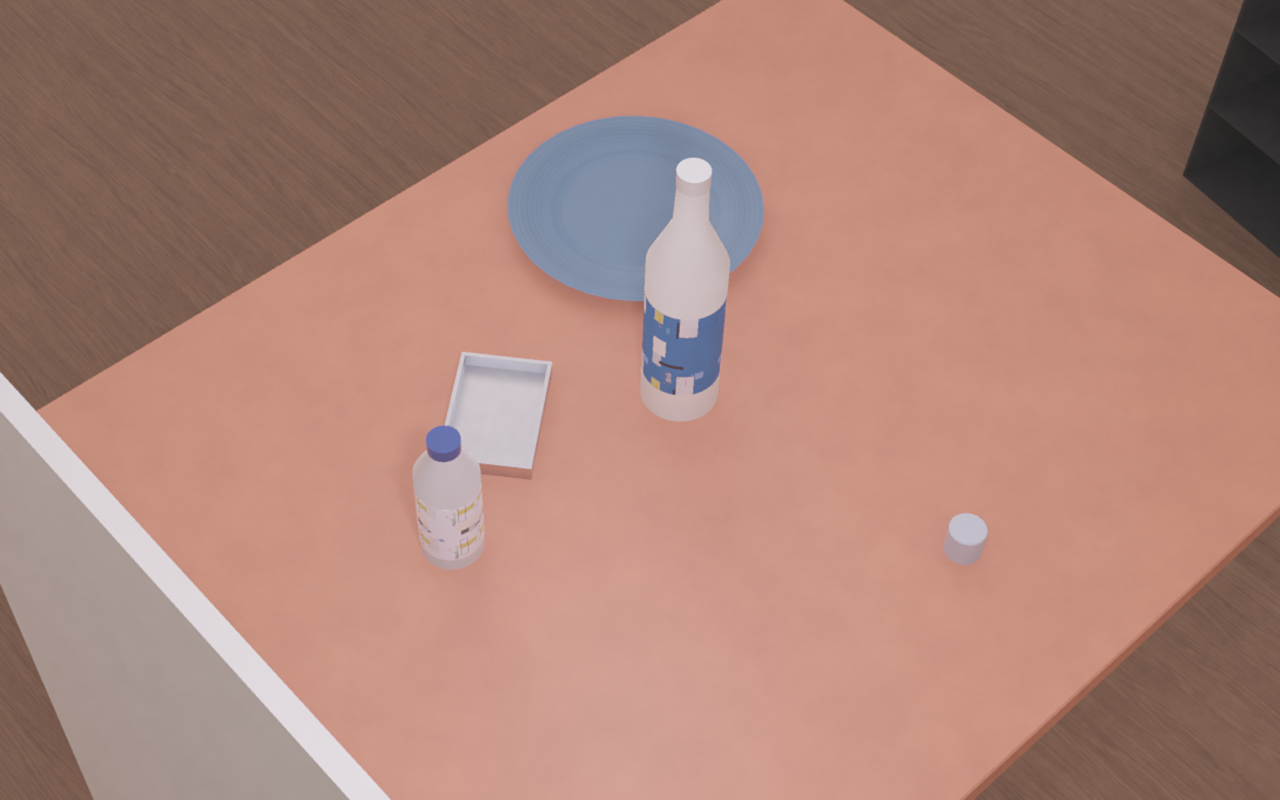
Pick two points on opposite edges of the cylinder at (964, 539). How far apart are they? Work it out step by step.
Real size ≈ 4.6 cm
Edge pixels: (958, 563), (972, 514)
Size in pixels = sqrt((972 - 958)^2 + (563 - 514)^2) = 51 px
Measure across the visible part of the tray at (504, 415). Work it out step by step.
Real size ≈ 9.1 cm
Edge pixels: (449, 405), (542, 423)
Size in pixels = sqrt((542 - 449)^2 + (423 - 405)^2) = 95 px
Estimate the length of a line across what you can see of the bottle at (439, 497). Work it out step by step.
Real size ≈ 5.8 cm
Edge pixels: (415, 500), (481, 494)
Size in pixels = sqrt((481 - 415)^2 + (500 - 494)^2) = 66 px
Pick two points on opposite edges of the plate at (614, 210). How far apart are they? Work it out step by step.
Real size ≈ 26.5 cm
Edge pixels: (518, 242), (748, 167)
Size in pixels = sqrt((748 - 518)^2 + (242 - 167)^2) = 242 px
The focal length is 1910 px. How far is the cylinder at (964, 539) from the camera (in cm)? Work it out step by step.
Distance from the camera = focal length * real size / size in pixels = 1910 * 4.6 / 51 = 172.3 cm
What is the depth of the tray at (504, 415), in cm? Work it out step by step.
Distance from the camera = focal length * real size / size in pixels = 1910 * 9.1 / 95 = 183.0 cm
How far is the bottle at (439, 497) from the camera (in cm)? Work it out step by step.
Distance from the camera = focal length * real size / size in pixels = 1910 * 5.8 / 66 = 167.8 cm
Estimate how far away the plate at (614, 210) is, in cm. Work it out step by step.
Distance from the camera = focal length * real size / size in pixels = 1910 * 26.5 / 242 = 209.2 cm
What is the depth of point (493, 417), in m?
1.835
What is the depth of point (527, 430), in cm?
182.6
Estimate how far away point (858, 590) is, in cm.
172.7
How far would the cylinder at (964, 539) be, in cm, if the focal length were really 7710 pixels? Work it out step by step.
Distance from the camera = focal length * real size / size in pixels = 7710 * 4.6 / 51 = 695.4 cm
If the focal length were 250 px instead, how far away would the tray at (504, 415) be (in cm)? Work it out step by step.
Distance from the camera = focal length * real size / size in pixels = 250 * 9.1 / 95 = 23.9 cm
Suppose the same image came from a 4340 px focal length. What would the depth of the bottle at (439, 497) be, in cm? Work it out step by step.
Distance from the camera = focal length * real size / size in pixels = 4340 * 5.8 / 66 = 381.4 cm
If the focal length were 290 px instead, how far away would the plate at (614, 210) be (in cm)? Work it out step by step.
Distance from the camera = focal length * real size / size in pixels = 290 * 26.5 / 242 = 31.8 cm
